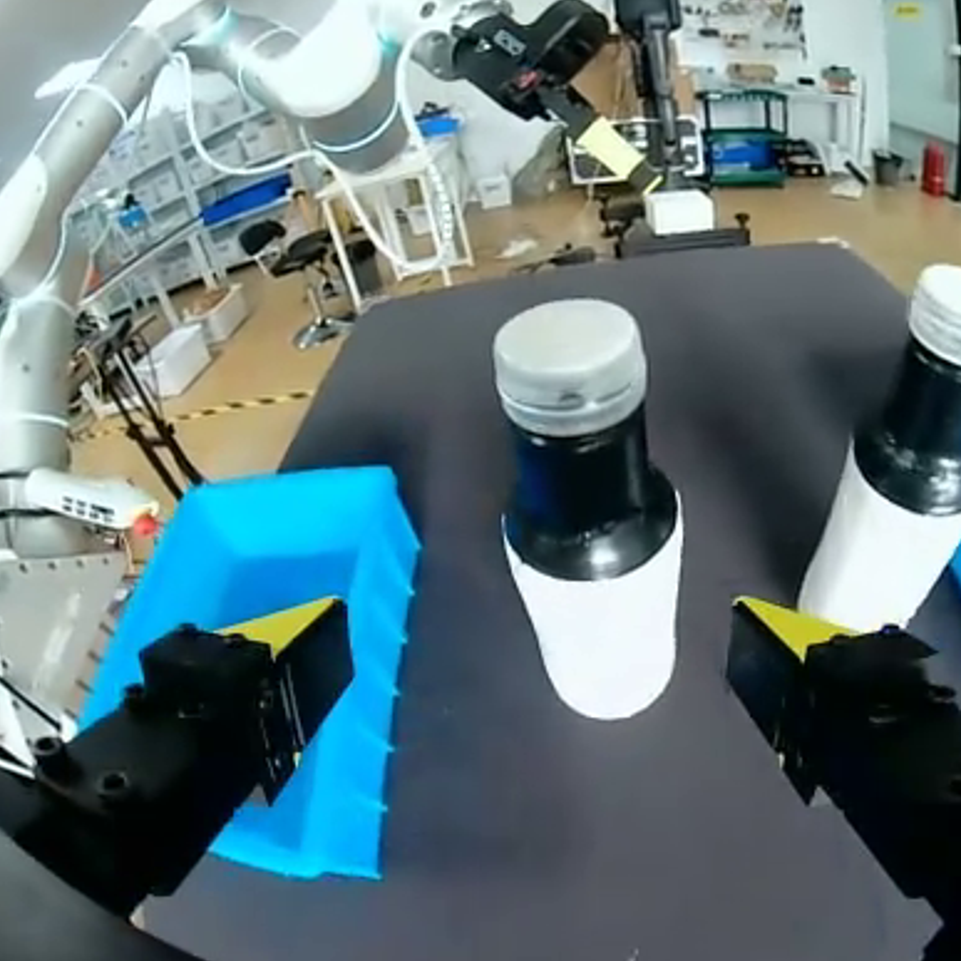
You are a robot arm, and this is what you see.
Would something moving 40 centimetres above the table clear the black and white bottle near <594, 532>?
yes

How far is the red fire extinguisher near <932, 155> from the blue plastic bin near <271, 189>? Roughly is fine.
526 centimetres

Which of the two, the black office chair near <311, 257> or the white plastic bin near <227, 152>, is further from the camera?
the white plastic bin

